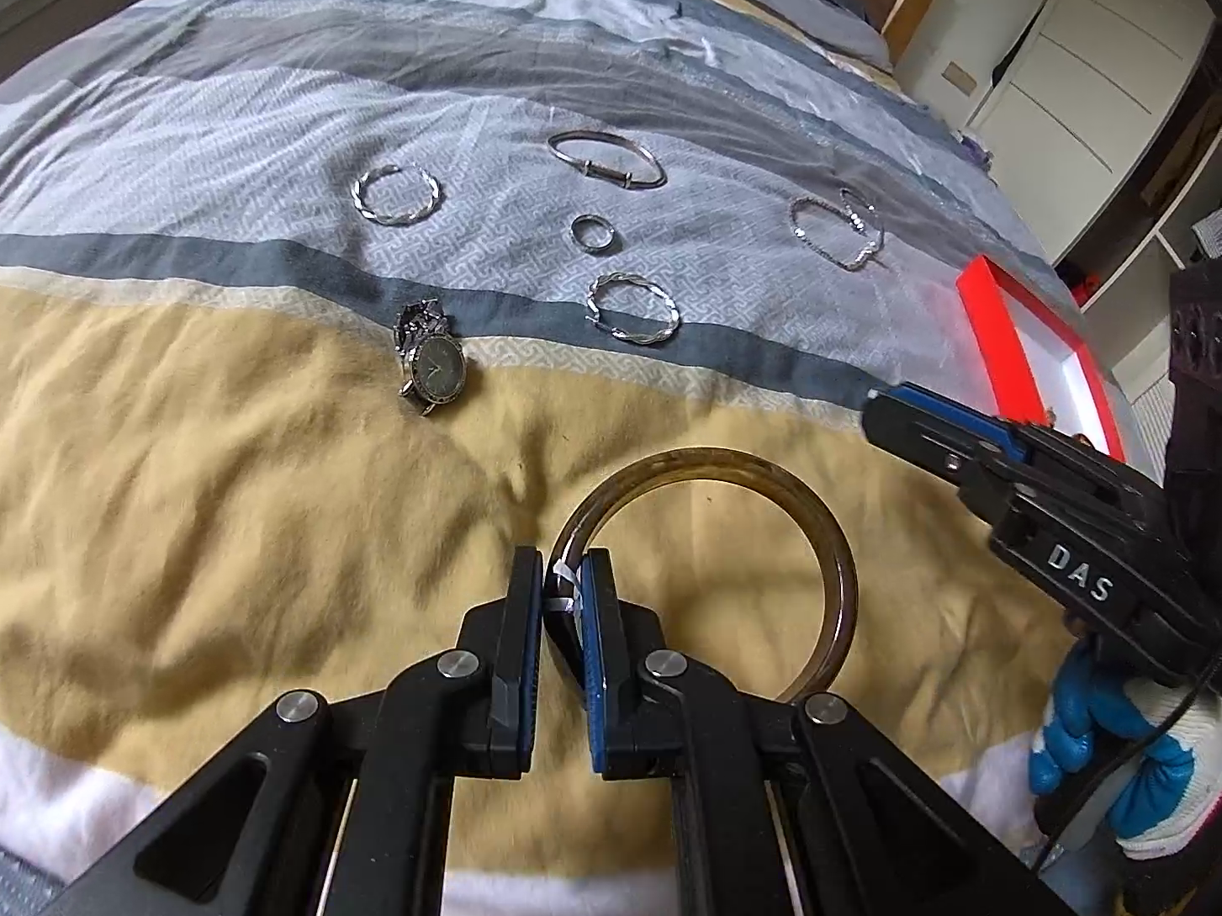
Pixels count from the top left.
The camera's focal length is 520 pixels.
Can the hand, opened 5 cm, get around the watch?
Yes
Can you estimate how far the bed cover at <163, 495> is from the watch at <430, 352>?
9.9 cm
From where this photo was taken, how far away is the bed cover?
11.9 cm
